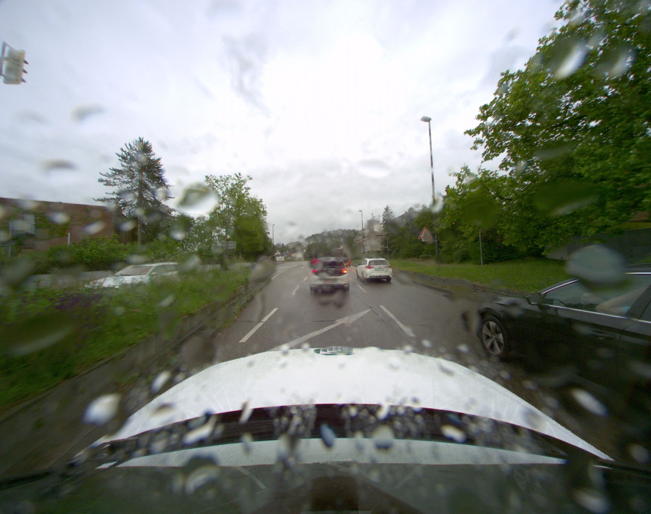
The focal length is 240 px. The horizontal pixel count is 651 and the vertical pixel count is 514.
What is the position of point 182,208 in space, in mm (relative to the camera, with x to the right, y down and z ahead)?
(-23319, -7393, 38626)

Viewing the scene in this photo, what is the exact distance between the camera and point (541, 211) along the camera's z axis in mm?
9907

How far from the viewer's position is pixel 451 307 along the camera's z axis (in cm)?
714

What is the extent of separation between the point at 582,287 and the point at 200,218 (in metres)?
52.9

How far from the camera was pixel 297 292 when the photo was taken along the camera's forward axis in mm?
10612

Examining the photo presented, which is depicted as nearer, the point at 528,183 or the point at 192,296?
the point at 192,296

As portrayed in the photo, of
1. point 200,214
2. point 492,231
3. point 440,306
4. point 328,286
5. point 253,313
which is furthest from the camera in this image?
point 200,214

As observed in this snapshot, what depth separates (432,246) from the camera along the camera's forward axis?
39.5 metres

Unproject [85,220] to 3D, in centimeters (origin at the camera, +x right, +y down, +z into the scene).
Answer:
(-3138, -443, 3123)

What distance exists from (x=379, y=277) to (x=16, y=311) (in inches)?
506

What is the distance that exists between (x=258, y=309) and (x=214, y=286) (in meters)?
1.74

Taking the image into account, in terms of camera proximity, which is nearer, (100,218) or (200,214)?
(100,218)

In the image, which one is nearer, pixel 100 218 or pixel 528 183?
pixel 528 183

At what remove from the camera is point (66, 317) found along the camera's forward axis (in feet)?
7.48

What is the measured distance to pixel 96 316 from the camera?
8.76 ft

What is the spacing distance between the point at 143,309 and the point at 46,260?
1699 mm

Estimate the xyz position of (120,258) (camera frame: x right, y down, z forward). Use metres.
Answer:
(-15.32, 0.18, 17.78)

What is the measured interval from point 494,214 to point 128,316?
17.0m

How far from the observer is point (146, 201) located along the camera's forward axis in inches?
1300

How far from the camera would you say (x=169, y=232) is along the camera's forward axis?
1768 inches

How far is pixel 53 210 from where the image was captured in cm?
2980

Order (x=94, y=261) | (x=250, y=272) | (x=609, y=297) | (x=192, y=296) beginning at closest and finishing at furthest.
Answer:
(x=609, y=297) → (x=192, y=296) → (x=250, y=272) → (x=94, y=261)

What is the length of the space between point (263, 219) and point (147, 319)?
179 feet
